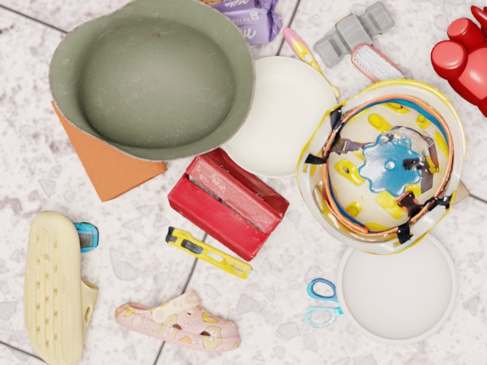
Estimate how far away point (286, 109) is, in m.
1.08
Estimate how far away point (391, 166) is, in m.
0.95
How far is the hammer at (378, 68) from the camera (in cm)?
109.2
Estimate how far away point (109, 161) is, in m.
1.08
